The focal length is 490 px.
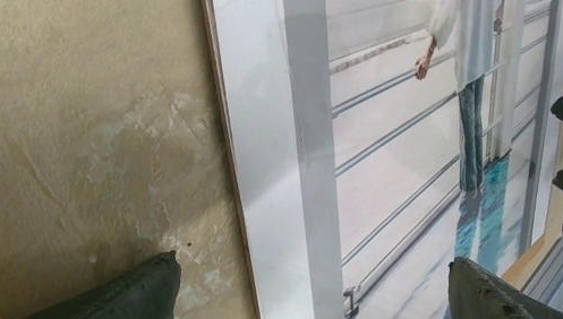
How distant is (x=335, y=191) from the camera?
19.8 centimetres

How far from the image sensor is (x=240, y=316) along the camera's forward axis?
18.2cm

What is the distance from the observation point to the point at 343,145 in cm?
19.4

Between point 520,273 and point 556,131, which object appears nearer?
point 556,131

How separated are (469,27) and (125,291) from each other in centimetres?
20.4

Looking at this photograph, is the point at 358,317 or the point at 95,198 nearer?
the point at 95,198

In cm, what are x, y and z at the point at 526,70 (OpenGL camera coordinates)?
(15.5, 5.7, -29.5)

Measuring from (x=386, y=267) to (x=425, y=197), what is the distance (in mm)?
42

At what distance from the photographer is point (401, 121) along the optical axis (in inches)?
8.54

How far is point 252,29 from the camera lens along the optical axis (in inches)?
5.97

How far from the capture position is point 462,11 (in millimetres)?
230

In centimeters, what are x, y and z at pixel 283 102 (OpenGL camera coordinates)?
(0.1, 1.9, -16.8)

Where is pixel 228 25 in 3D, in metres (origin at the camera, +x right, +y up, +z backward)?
(-0.015, 0.038, -0.145)

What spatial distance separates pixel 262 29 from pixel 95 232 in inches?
3.02

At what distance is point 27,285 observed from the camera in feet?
0.426

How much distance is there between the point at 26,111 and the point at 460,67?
0.195 m

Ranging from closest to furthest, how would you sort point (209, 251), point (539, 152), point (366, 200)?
point (209, 251)
point (366, 200)
point (539, 152)

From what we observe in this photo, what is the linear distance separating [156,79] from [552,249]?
45.3 cm

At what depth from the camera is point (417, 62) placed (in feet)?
0.704

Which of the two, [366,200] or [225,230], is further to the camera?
[366,200]

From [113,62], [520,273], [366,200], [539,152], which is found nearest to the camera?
[113,62]

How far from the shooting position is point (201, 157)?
0.507ft

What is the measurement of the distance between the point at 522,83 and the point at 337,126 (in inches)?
6.82
